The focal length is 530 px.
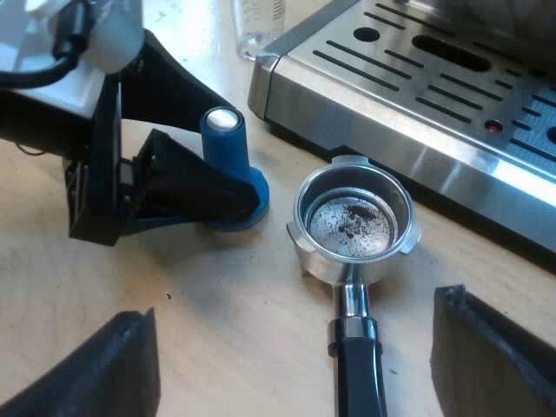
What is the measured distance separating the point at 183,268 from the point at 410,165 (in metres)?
0.150

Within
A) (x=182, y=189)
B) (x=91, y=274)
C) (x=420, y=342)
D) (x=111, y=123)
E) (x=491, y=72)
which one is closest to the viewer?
(x=111, y=123)

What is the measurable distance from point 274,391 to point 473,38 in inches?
10.75

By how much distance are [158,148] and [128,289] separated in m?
0.103

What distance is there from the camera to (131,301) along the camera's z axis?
30.0 centimetres

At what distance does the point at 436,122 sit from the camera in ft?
1.036

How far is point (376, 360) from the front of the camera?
0.245 metres

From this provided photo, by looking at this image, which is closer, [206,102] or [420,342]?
[420,342]

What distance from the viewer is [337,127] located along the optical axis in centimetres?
34.2

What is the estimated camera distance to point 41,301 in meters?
0.299

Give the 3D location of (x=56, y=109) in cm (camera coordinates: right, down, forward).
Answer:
(-10.2, -4.8, 23.9)

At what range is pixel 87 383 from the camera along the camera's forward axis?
8.4 cm

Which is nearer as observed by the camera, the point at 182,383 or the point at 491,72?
the point at 182,383

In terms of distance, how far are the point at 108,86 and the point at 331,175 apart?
0.116 metres

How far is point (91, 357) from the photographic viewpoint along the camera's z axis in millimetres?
92

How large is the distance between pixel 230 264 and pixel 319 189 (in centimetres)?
7.7

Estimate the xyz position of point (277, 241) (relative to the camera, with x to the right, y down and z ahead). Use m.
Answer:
(-0.005, 0.015, 0.328)

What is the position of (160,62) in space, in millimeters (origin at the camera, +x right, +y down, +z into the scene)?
(-72, -89, 306)

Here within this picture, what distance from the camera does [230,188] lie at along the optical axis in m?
0.277

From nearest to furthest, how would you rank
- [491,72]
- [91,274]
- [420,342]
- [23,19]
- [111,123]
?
[23,19] < [111,123] < [420,342] < [91,274] < [491,72]

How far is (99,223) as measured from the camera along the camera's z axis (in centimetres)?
22.9

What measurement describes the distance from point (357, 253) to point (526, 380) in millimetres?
193

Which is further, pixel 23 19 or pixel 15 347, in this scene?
pixel 15 347
